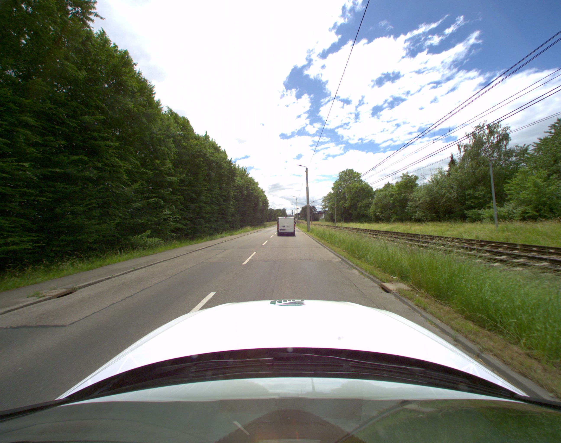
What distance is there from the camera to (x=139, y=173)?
14.8m

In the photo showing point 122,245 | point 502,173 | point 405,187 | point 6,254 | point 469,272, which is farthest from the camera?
point 405,187

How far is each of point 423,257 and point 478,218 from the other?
29.6m

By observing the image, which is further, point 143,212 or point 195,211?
point 195,211

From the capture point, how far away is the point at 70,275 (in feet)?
22.3

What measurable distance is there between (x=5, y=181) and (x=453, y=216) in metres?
44.9

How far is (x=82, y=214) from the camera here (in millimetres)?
9779

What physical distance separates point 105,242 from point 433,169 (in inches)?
1631

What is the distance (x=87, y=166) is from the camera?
9931mm

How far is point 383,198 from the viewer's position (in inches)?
1837

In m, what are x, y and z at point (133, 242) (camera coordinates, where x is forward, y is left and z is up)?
(12.32, 8.86, -1.27)

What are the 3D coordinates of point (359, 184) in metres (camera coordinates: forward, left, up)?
(69.66, -25.04, 11.77)

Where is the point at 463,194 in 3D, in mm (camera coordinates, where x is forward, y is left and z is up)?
(29036, -24709, 3483)

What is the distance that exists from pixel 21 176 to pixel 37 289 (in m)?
4.87

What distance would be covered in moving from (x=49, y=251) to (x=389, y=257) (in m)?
12.9

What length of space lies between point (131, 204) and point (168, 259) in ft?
18.0

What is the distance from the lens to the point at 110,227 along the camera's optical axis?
34.1 feet

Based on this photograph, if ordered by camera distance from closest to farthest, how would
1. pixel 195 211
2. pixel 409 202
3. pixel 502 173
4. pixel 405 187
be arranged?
pixel 195 211 → pixel 502 173 → pixel 409 202 → pixel 405 187

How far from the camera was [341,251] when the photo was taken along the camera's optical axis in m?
9.96

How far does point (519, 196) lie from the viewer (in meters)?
21.7

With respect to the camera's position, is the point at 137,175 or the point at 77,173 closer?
the point at 77,173

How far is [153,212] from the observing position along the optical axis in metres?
15.2

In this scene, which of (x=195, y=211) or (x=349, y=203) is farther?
(x=349, y=203)
